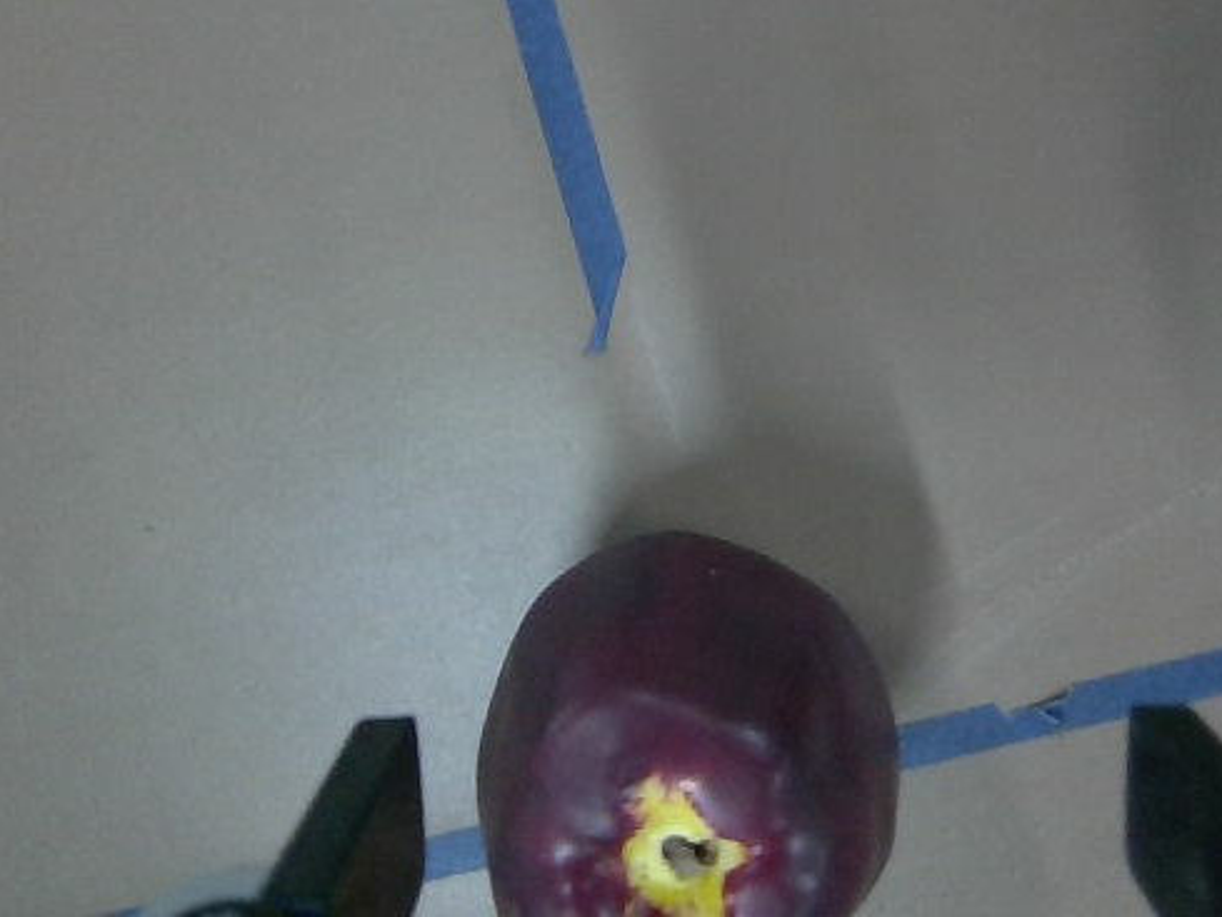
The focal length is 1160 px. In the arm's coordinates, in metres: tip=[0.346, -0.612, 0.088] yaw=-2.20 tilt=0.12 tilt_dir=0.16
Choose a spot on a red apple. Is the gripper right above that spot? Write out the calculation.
Red apple: at (688, 740)
Going straight down, the gripper lands at: (769, 663)
Gap right in the picture ≈ -0.012 m
Gap up in the picture ≈ -0.010 m
Picture right, in the arm's axes = (cos(yaw), sin(yaw)) = (cos(-2.20), sin(-2.20)) = (-0.589, -0.808)
Picture up, in the arm's axes = (-sin(yaw), cos(yaw)) = (0.808, -0.589)
Move = gap right × picture right + gap up × picture up = -0.012 × (-0.589, -0.808) + (-0.010) × (0.808, -0.589) = (-0.001, 0.016) m
Goal = tip + move = (0.346, -0.612) + (-0.001, 0.016) = (0.345, -0.596) m
Distance to move = √((-0.001)² + 0.016²) = 0.016 m
Lined up (within 0.02 m)? 0.016 < 0.02, so yes
